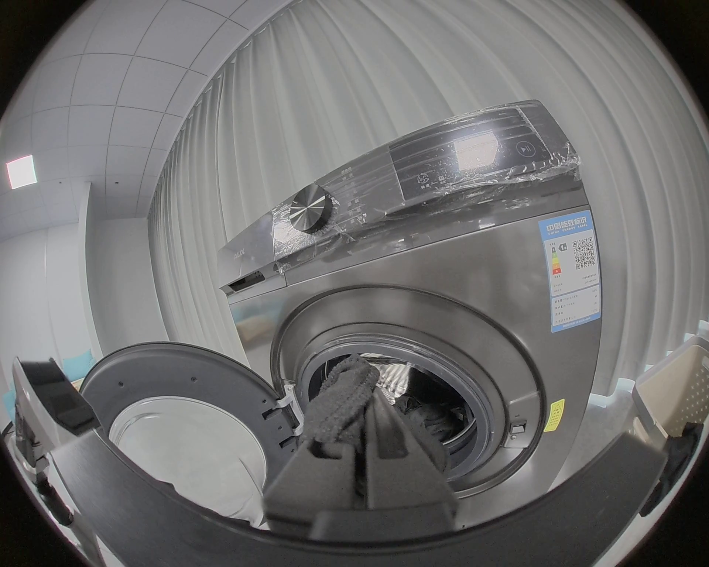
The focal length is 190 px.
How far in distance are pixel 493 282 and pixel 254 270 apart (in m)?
0.318

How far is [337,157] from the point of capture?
2.240 ft

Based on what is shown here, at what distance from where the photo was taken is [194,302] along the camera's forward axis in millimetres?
1435

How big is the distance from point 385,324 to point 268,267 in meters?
0.188

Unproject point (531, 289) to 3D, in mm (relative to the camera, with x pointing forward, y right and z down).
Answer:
(142, 165, 6)

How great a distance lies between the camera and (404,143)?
0.172 m

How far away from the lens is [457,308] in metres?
0.181

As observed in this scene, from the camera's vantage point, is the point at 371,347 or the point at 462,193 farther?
the point at 371,347

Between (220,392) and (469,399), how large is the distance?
1.211 feet

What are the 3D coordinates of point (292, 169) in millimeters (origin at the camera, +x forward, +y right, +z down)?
(760, -282, -511)

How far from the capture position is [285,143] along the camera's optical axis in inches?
29.52

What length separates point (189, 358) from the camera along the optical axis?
0.772ft

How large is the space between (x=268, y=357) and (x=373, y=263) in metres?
0.285

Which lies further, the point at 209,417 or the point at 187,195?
the point at 187,195

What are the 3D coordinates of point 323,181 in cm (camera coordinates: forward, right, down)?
(22.2, -4.0, -12.9)

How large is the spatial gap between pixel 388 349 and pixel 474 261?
0.449 ft

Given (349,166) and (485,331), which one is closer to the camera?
(485,331)

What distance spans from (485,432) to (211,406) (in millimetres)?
414

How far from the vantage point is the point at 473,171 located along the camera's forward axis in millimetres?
141

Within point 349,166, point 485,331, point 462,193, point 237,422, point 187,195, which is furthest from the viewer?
point 187,195

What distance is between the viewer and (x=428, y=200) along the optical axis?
0.162 metres

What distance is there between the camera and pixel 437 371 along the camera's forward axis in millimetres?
200

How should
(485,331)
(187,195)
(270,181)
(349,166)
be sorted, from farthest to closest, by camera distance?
1. (187,195)
2. (270,181)
3. (349,166)
4. (485,331)
